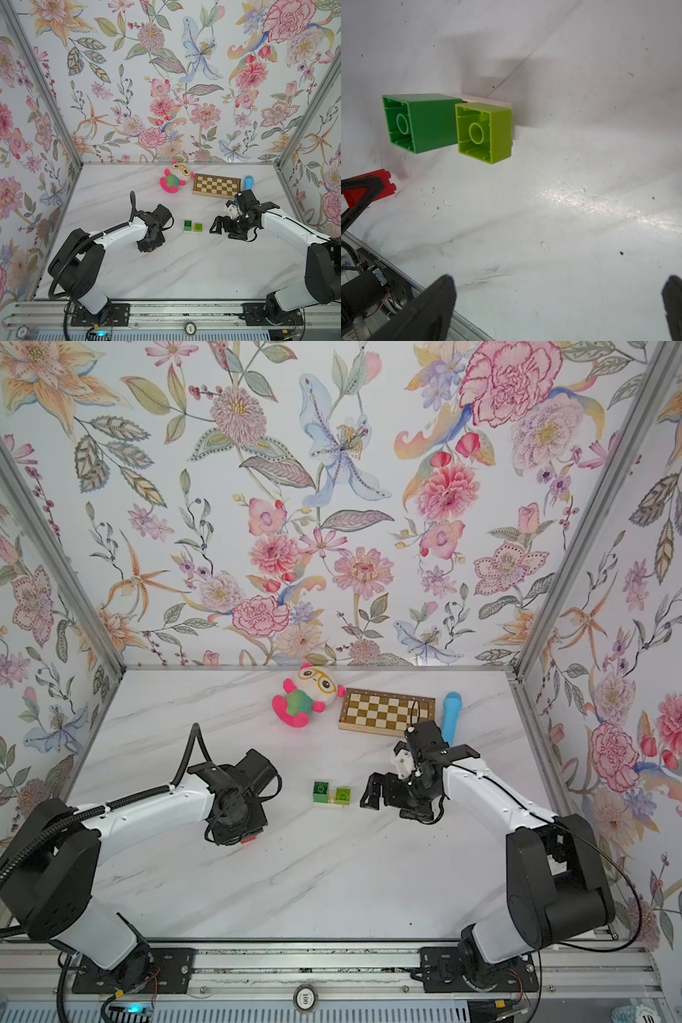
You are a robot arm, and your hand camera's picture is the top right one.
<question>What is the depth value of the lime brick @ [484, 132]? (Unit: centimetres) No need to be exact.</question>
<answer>14 cm</answer>
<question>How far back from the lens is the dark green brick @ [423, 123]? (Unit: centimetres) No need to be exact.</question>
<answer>16 cm</answer>
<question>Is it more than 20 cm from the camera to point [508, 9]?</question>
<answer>no</answer>
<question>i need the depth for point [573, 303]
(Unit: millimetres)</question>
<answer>189 mm</answer>
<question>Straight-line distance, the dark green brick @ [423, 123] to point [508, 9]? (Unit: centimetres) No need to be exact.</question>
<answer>9 cm</answer>
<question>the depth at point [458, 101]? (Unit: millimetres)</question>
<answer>167 mm</answer>
